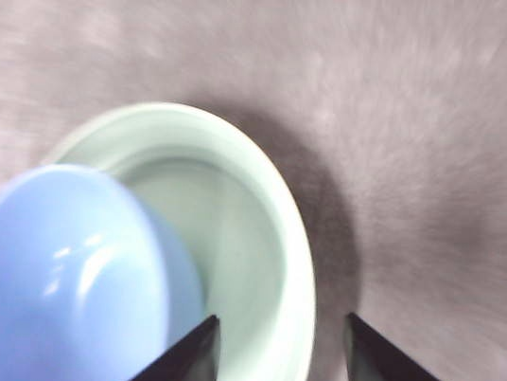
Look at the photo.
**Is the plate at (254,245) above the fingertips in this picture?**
Yes

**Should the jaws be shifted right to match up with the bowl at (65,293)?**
No

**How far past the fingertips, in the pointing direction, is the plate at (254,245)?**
78 millimetres

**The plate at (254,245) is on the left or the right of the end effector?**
Left

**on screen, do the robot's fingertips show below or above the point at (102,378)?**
Above

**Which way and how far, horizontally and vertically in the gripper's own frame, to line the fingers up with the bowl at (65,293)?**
Left by 116 millimetres and down by 45 millimetres

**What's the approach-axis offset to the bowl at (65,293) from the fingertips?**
98 millimetres

